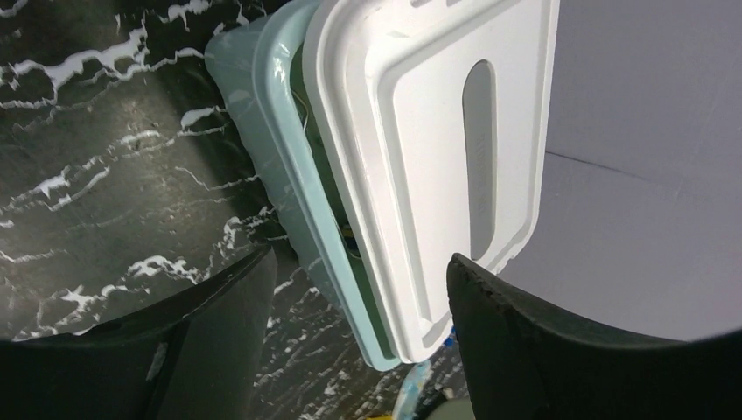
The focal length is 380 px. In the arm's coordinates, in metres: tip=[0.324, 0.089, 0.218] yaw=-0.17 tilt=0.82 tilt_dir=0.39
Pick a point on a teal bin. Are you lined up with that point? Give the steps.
Teal bin: at (254, 61)
Where the gripper would land if lowered straight down: (180, 144)
Gap right in the picture: about -0.001 m
Gap up in the picture: about 0.068 m
Picture right, in the arm's axes = (cos(yaw), sin(yaw)) = (cos(-0.17), sin(-0.17)) = (0.986, -0.169)
Picture up, in the arm's axes = (-sin(yaw), cos(yaw)) = (0.169, 0.986)
Move = gap right * picture right + gap up * picture up = -0.001 * (0.986, -0.169) + 0.068 * (0.169, 0.986) = (0.011, 0.067) m
Goal = tip + move = (0.324, 0.089) + (0.011, 0.067) = (0.335, 0.156) m
Length of the move = sqrt(0.011^2 + 0.067^2) = 0.068 m
Lined up (within 0.02 m)? 0.068 >= 0.02, so no
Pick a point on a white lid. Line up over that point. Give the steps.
White lid: at (418, 124)
Where the gripper would land if lowered straight down: (180, 144)
Gap right in the picture: about 0.082 m
Gap up in the picture: about 0.031 m
Picture right, in the arm's axes = (cos(yaw), sin(yaw)) = (cos(-0.17), sin(-0.17)) = (0.986, -0.169)
Picture up, in the arm's axes = (-sin(yaw), cos(yaw)) = (0.169, 0.986)
Move = gap right * picture right + gap up * picture up = 0.082 * (0.986, -0.169) + 0.031 * (0.169, 0.986) = (0.086, 0.017) m
Goal = tip + move = (0.324, 0.089) + (0.086, 0.017) = (0.410, 0.106) m
Length of the move = sqrt(0.086^2 + 0.017^2) = 0.088 m
Lined up to begin with (within 0.02 m)? 0.088 >= 0.02, so no
